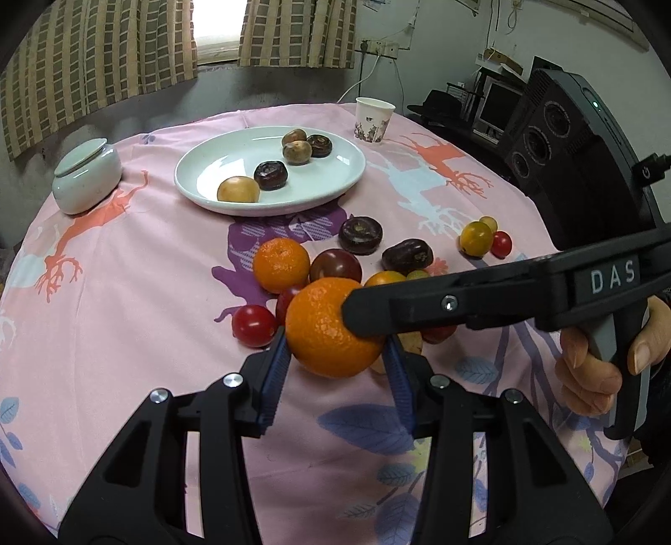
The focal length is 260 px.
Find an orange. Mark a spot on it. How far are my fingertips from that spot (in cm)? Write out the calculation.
Where the fingertips would meet: pixel (335, 333), depth ≈ 13.1 cm
Orange: pixel (320, 341), depth ≈ 9.8 cm
Forward = object depth - fingertip depth = 9.8 - 13.1 = -3.3 cm
Right of the fingertips ≈ -0.6 cm
Down from the fingertips ≈ -0.5 cm
Straight-line distance = √(forward² + right² + down²) = √((-3.3)² + (-0.6)² + (-0.5)²) = 3.4 cm
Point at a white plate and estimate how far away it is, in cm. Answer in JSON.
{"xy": [231, 154], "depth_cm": 35.2}
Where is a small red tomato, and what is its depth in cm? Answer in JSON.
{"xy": [255, 326], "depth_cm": 15.9}
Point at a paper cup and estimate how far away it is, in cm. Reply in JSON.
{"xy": [373, 114], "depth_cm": 38.4}
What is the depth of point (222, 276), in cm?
20.5
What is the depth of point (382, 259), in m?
0.225
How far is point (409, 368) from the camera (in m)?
0.084
